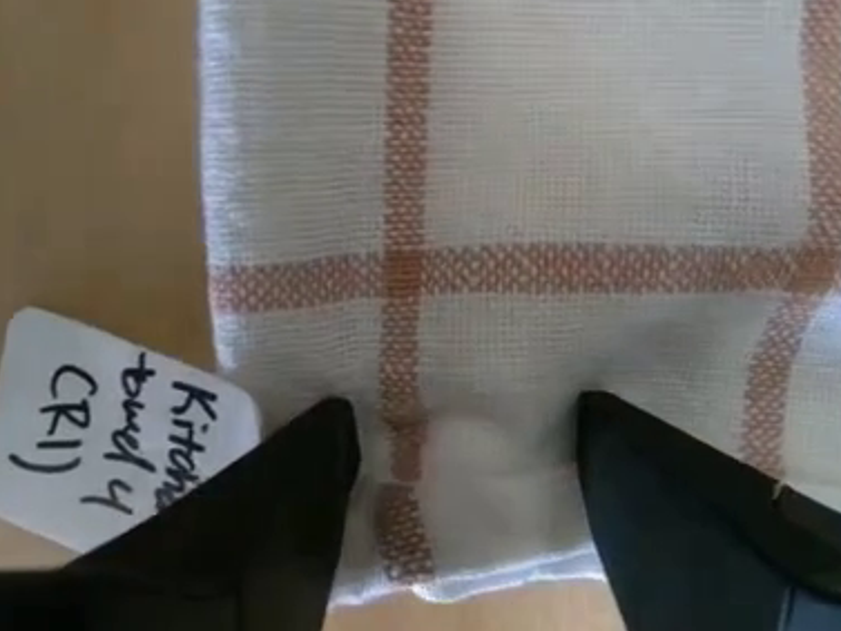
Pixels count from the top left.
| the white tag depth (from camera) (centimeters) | 10.9 |
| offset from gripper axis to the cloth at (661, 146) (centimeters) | 2.5 right; 4.1 up |
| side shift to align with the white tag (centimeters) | 5.4 left |
